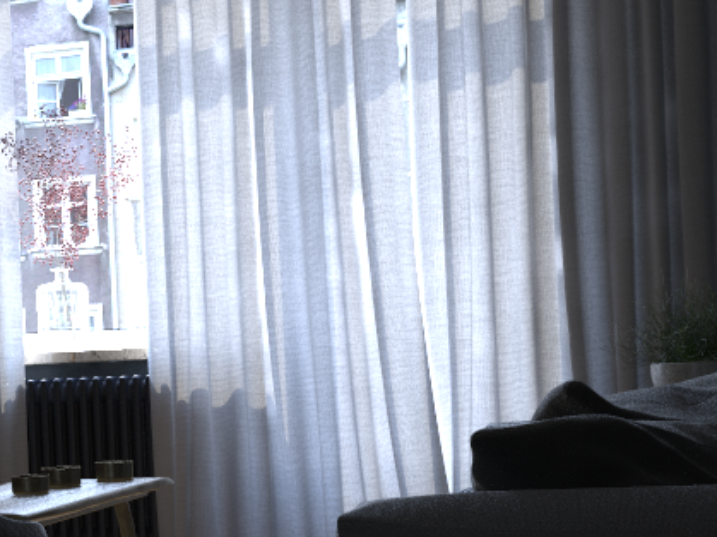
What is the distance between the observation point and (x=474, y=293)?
4771 millimetres

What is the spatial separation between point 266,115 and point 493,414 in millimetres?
1184

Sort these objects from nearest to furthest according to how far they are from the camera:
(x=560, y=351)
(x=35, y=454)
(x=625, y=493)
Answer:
(x=625, y=493)
(x=560, y=351)
(x=35, y=454)

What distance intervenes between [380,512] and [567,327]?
324 cm

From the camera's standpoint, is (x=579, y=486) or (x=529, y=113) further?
(x=529, y=113)

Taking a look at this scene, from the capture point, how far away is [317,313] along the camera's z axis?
15.7 ft

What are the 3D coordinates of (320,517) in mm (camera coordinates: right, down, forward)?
(-118, 790, 4782)

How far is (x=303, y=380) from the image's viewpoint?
482 cm

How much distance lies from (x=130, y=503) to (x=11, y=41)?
1591mm

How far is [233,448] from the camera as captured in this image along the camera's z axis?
4.84m

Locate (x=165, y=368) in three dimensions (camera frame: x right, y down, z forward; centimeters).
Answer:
(-63, 32, 491)

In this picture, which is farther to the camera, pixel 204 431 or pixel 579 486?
pixel 204 431

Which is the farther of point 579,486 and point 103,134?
point 103,134

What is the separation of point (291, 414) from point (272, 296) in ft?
1.24

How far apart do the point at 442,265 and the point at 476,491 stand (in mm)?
3073

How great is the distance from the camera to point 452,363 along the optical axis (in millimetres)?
4720

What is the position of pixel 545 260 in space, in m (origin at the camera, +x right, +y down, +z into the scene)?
(0.56, -0.02, 4.70)

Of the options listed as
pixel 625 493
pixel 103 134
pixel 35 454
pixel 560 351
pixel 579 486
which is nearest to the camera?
pixel 625 493

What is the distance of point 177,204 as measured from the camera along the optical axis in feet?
16.0

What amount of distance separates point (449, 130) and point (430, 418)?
0.89 meters

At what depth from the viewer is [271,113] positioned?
4863 mm

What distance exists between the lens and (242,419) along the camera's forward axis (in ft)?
15.9

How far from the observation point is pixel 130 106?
5388 millimetres
